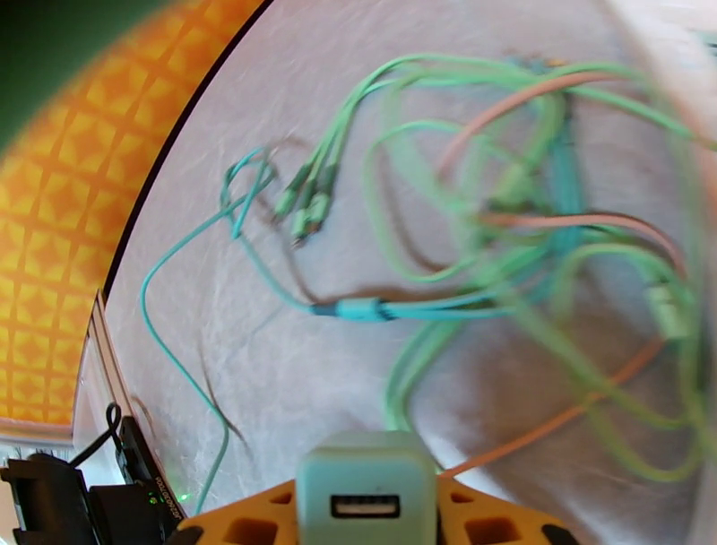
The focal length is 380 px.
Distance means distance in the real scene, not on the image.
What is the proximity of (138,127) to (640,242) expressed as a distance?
473 mm

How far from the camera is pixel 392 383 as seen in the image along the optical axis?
0.517ft

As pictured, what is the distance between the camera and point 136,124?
339mm

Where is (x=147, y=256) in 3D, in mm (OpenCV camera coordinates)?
(-215, -36, 316)

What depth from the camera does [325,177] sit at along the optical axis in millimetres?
198

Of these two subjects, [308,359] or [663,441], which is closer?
[663,441]

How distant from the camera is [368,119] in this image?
0.637 ft

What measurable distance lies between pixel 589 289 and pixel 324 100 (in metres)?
0.191

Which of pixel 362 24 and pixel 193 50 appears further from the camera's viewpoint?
pixel 193 50

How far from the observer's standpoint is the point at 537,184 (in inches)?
5.25

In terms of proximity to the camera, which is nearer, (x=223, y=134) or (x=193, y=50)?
(x=223, y=134)

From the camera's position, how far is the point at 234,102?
28.5cm

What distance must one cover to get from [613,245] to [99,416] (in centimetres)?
50.6

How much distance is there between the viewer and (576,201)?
0.125 m

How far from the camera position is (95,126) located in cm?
30.2

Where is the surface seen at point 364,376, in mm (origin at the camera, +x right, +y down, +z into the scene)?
(-2, 37, 166)

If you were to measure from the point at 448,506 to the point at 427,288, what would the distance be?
100 millimetres
